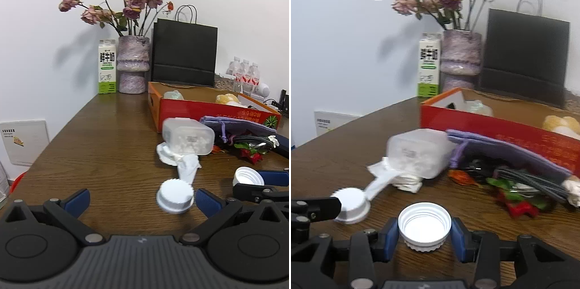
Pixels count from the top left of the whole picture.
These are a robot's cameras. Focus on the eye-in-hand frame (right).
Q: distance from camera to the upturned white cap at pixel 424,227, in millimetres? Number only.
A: 137
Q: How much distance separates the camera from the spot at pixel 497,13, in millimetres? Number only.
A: 535
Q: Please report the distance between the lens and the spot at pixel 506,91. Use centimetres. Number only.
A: 60.4
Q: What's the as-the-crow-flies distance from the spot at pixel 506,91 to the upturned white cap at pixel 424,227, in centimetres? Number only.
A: 56.3
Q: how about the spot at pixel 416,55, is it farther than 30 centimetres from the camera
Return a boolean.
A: True
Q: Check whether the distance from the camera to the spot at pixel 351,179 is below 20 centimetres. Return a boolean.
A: False
